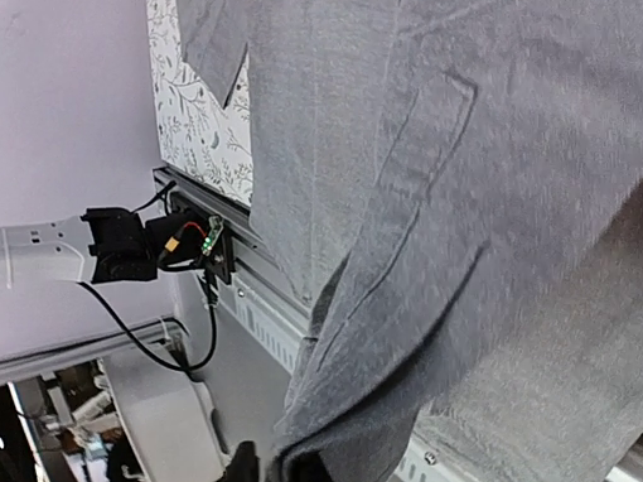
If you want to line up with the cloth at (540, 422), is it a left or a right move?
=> Right.
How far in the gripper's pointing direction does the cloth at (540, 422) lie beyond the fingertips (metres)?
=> 0.045 metres.
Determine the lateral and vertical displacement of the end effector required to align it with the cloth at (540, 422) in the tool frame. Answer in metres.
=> 0.125 metres right / 0.059 metres down.
